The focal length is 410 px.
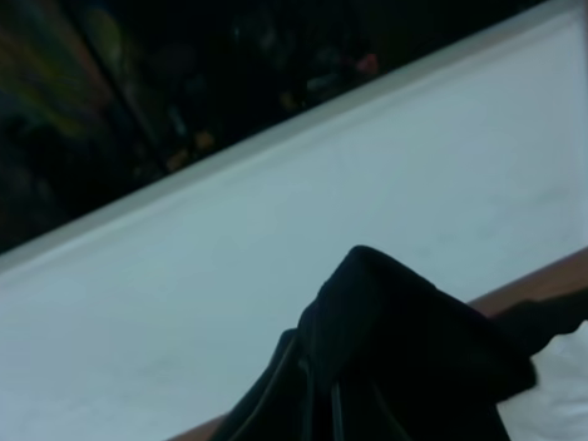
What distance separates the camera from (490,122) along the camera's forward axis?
52.2 cm

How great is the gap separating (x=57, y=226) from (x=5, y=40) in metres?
0.242

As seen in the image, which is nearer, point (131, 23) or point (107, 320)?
point (131, 23)

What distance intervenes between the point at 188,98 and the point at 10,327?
15.22 inches

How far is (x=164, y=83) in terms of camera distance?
0.552 meters

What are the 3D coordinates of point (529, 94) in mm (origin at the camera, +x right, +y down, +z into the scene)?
(312, -167, 511)

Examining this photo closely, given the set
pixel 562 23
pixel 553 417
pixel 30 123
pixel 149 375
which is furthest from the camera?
pixel 149 375

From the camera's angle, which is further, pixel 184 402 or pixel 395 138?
pixel 184 402

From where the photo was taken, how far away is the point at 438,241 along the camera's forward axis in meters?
0.586

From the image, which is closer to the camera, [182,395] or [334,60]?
[334,60]

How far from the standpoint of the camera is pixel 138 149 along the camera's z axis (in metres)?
0.574

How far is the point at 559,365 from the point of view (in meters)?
0.475

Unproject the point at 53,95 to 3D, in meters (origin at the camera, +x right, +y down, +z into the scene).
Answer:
(-0.310, -0.162, 0.545)

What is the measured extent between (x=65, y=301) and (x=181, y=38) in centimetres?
37.8

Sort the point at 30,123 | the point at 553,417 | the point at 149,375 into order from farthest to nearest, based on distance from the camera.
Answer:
the point at 149,375 > the point at 30,123 > the point at 553,417

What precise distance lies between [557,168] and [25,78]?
72.9cm

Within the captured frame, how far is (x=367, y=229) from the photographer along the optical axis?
1.858ft

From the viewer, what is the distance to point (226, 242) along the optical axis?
55.2 centimetres

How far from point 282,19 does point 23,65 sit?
1.088 ft

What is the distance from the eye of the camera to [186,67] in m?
0.547

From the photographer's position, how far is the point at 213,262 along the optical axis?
561 mm

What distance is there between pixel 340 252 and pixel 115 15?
16.64 inches

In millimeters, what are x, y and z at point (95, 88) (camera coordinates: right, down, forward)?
(-258, -173, 548)
